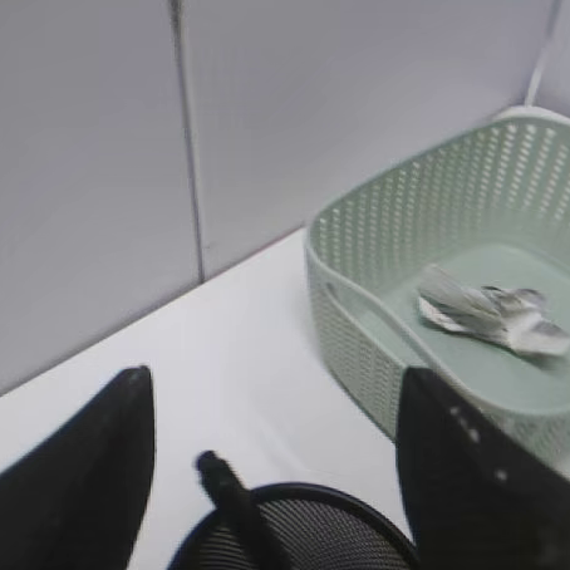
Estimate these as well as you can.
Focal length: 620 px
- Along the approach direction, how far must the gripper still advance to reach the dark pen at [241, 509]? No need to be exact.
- 5 cm
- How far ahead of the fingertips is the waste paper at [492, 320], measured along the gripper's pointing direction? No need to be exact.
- 22 cm
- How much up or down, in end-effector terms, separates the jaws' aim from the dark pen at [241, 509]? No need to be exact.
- down 8 cm
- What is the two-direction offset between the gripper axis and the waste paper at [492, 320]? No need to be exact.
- right 13 cm / down 10 cm
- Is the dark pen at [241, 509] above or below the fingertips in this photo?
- below
